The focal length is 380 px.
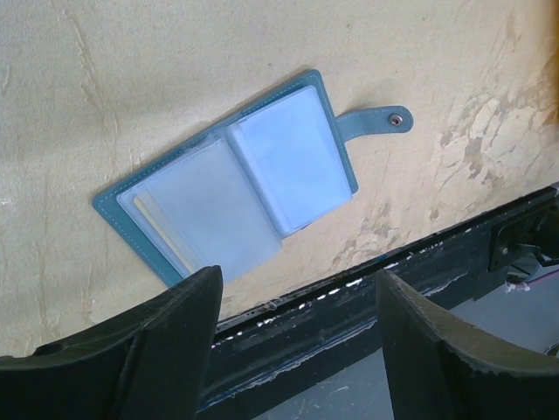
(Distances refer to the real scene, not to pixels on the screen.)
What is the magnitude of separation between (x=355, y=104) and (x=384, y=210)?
0.353 feet

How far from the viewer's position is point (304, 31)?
23.4 centimetres

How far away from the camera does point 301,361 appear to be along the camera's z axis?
1.174 feet

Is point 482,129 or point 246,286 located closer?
point 246,286

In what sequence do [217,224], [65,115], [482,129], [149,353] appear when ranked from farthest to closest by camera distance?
[482,129], [217,224], [65,115], [149,353]

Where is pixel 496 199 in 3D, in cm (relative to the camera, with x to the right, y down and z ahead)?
(25.5, -1.2, 41.6)

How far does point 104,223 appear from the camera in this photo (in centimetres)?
23.1

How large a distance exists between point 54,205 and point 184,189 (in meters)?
0.068

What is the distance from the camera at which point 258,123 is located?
23.7cm

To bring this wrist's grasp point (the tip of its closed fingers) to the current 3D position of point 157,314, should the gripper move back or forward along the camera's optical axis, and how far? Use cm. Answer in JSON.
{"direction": "back", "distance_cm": 5.2}

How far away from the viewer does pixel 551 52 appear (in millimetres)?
350

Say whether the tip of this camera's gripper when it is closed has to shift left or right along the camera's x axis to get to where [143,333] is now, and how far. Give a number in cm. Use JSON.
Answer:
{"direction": "left", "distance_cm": 3.6}

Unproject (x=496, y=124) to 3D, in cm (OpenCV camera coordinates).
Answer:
(21.9, -8.6, 35.7)

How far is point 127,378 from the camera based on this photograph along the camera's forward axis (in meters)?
0.075

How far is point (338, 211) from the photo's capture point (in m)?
0.311

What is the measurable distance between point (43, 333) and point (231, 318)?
0.124m

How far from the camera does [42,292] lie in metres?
0.232

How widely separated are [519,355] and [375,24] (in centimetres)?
24.5

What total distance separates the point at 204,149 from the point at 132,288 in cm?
10.7

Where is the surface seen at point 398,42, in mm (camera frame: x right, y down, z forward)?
(87, -122, 267)

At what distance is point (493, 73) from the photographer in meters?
0.325

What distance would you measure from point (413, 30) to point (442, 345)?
0.859 feet

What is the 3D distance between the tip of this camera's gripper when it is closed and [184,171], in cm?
11.0

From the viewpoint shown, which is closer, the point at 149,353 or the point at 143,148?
the point at 149,353

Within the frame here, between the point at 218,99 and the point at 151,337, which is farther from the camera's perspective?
the point at 218,99

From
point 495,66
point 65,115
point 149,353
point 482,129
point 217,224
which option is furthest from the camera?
point 482,129

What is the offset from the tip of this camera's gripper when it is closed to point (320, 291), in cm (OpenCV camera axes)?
(3.1, 4.9, 19.1)
